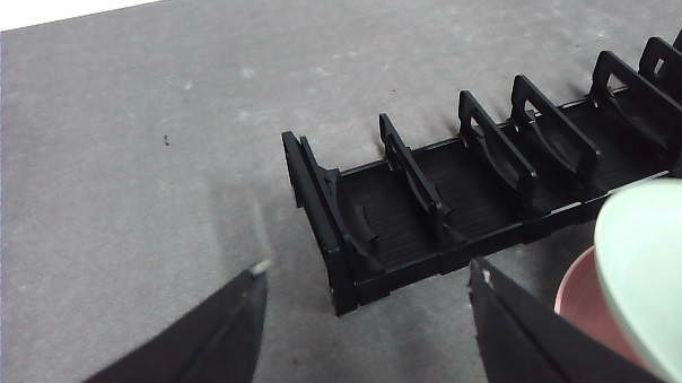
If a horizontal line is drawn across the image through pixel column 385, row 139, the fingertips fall below it.
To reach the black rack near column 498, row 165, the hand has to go right.
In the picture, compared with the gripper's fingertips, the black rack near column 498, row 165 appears higher.
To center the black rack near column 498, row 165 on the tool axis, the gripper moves 10.5cm right and 8.7cm down.
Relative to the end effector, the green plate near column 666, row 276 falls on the right.
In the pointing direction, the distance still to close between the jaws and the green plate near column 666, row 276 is 14.9cm.
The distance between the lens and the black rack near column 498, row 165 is 42.4cm.
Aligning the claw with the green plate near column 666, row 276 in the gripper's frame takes 17.1cm right and 10.0cm down.
